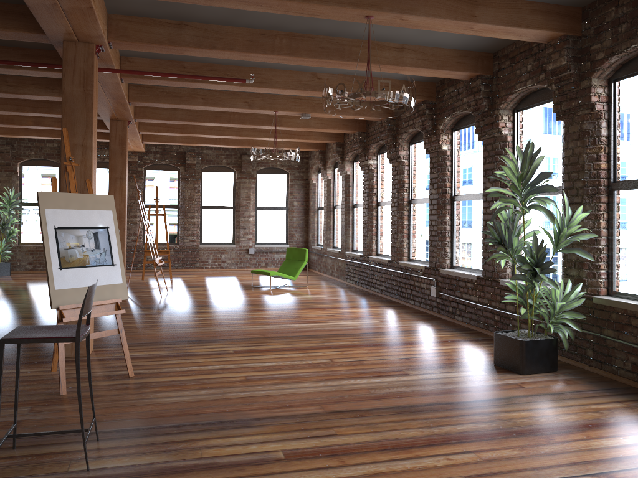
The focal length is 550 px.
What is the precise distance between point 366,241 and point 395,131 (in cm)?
245

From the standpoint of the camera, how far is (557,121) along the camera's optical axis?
5.57m

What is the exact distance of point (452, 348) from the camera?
590 centimetres

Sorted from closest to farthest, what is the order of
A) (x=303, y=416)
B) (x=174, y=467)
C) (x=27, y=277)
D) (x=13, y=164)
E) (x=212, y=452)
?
(x=174, y=467) → (x=212, y=452) → (x=303, y=416) → (x=27, y=277) → (x=13, y=164)

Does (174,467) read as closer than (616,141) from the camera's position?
Yes

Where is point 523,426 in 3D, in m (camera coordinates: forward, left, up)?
(3.67, -1.36, -1.41)

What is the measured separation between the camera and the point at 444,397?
425cm

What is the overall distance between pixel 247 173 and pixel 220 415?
1154 centimetres

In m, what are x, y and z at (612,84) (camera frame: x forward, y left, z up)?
(5.09, -2.71, 1.19)

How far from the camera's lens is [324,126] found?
34.9 ft

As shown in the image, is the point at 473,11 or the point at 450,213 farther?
the point at 450,213

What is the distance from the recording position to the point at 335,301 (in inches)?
366

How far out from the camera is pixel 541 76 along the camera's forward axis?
5755 millimetres

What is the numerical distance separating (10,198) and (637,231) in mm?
13559

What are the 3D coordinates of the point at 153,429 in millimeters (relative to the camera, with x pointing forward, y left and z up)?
(3542, 1062, -1385)

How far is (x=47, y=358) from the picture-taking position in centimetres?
531

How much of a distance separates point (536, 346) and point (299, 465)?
2.80 metres

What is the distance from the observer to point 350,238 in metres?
12.2

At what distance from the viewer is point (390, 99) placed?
174 inches

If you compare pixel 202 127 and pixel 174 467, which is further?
pixel 202 127

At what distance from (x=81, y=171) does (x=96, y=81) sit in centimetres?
96

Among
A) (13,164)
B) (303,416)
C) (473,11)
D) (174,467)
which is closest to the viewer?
(174,467)

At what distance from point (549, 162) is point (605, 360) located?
214 cm
